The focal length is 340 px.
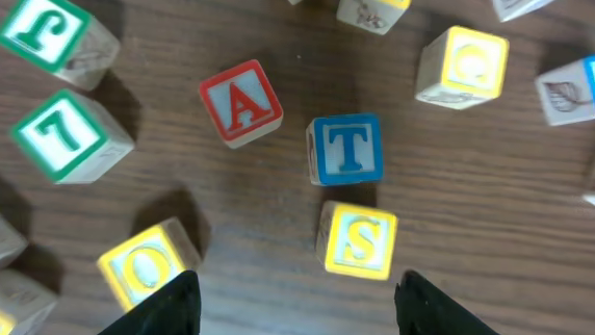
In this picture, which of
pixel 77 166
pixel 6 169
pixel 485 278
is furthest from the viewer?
pixel 485 278

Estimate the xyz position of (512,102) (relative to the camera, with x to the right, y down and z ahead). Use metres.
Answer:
(0.123, -0.037, 0.194)

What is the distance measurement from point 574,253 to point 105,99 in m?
0.273

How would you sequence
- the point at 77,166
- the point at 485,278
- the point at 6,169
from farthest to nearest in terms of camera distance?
the point at 485,278 → the point at 6,169 → the point at 77,166

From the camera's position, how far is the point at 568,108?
0.180 m

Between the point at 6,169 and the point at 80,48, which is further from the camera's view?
the point at 6,169

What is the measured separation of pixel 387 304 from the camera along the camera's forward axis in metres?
0.183

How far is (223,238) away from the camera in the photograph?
0.574ft

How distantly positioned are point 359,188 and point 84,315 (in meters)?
0.155

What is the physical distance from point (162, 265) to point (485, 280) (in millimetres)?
171

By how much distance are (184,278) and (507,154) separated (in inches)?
7.33

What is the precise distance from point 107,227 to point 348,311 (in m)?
0.133

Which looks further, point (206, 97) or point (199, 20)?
point (199, 20)

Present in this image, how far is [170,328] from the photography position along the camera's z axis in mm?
74

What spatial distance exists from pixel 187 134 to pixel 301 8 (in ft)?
0.298

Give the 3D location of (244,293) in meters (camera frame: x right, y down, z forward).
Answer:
(-0.027, 0.066, 0.175)

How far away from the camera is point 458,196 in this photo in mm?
189

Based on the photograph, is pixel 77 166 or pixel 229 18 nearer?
pixel 77 166

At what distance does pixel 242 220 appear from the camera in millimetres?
176

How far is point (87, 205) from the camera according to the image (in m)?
0.169

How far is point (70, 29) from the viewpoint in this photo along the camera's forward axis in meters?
0.142

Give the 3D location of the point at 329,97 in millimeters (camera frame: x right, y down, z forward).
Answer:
(17, -38, 183)

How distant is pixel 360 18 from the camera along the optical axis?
17.6cm
